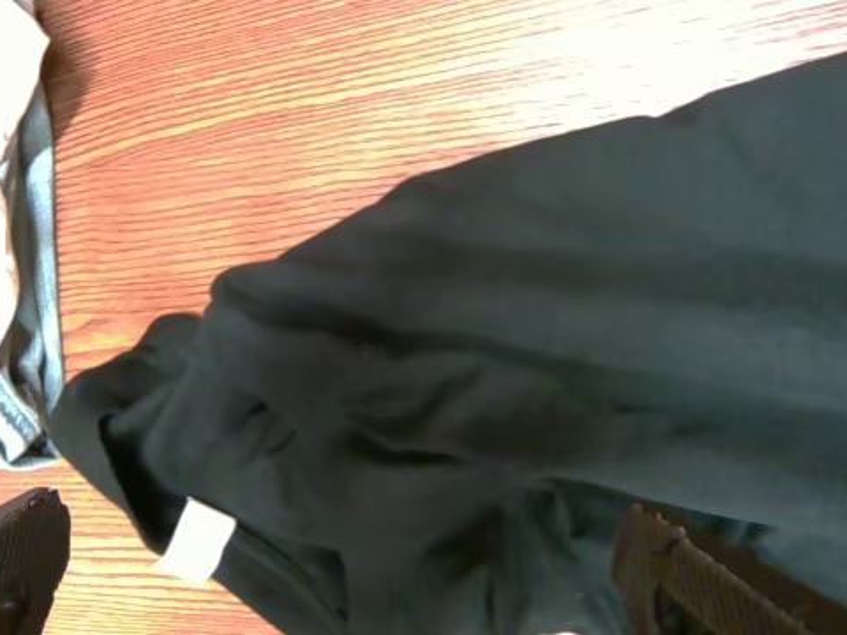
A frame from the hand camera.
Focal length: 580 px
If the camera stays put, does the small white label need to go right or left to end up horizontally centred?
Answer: Right
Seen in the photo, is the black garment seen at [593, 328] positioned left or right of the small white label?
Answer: Right
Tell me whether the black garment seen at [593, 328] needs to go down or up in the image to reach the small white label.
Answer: Down
